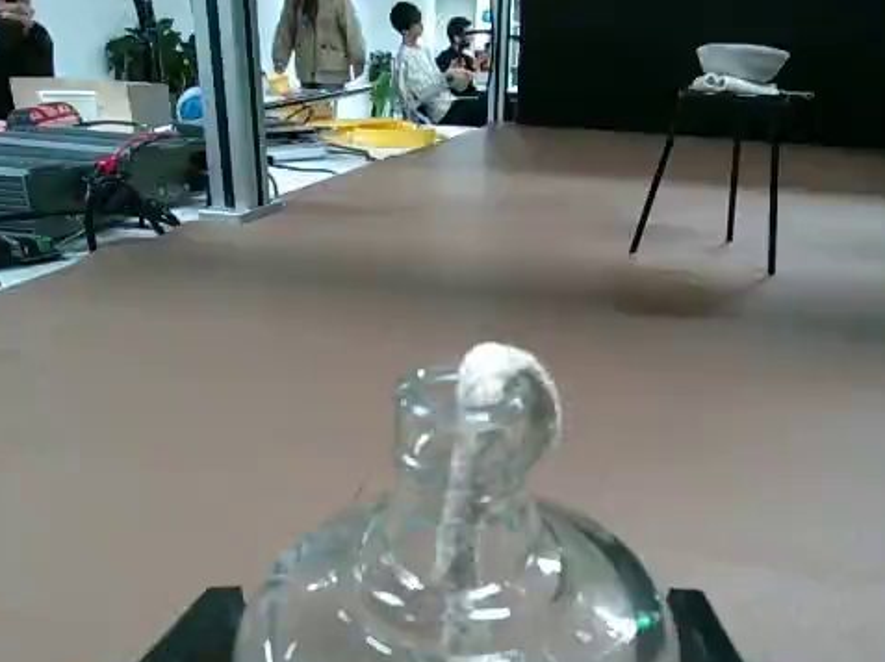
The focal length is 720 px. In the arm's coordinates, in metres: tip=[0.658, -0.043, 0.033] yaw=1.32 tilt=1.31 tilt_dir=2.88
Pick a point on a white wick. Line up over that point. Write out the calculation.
White wick: at (505, 371)
Spot straight below the gripper: (460, 597)
Error right in the image ≈ 0.009 m
Error up in the image ≈ -0.017 m, ignoring height (the point only appears above the landing spot because of the viewpoint)
Image right, in the arm's axes = (cos(yaw), sin(yaw)) = (cos(1.32), sin(1.32)) = (0.248, 0.969)
Image up, in the arm's axes = (-sin(yaw), cos(yaw)) = (-0.969, 0.248)
Move = error right × image right + error up × image up = 0.009 × (0.248, 0.969) + (-0.017) × (-0.969, 0.248) = (0.019, 0.005) m
Target = tip + move = (0.658, -0.043) + (0.019, 0.005) = (0.677, -0.038) m
Distance to move = √(0.019² + 0.005²) = 0.01965 m
Already lined up (within 0.02 m)? 0.01965 < 0.02, so yes
